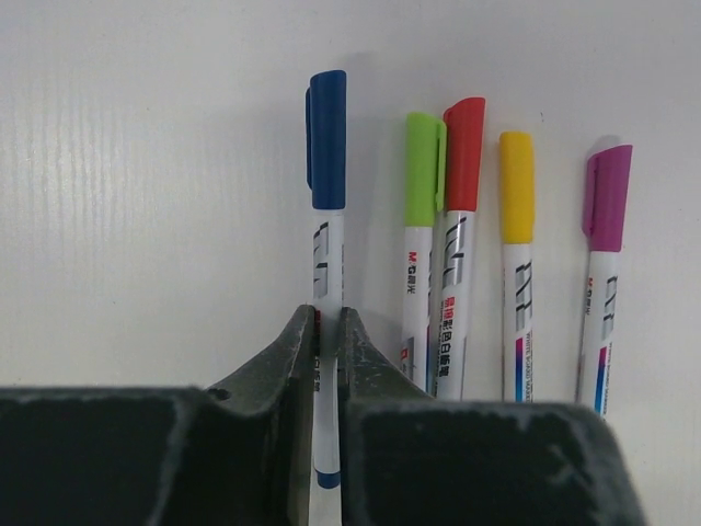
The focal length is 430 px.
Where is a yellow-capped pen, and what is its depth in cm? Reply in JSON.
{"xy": [517, 185], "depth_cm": 16.0}
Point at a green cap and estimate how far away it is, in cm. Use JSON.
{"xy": [427, 134], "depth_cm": 15.4}
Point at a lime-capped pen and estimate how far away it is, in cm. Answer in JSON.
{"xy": [424, 189], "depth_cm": 15.5}
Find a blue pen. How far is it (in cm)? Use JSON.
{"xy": [324, 93], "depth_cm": 12.3}
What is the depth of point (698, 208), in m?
0.177
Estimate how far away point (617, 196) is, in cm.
16.4
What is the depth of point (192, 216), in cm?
15.3
